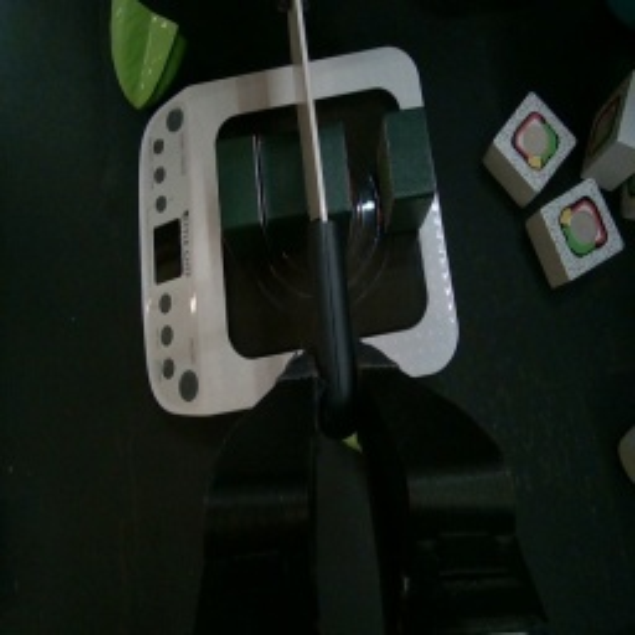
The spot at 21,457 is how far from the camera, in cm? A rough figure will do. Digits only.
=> 26
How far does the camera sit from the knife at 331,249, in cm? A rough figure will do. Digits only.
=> 12
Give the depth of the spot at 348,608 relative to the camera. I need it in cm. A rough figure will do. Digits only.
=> 23
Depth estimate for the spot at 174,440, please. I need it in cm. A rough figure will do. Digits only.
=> 26
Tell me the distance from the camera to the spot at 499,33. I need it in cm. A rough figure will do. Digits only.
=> 29
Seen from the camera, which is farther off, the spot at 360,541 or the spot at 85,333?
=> spot at 85,333
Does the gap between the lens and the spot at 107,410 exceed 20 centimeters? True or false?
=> True.
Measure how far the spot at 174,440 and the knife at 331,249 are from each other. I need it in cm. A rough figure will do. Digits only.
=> 18
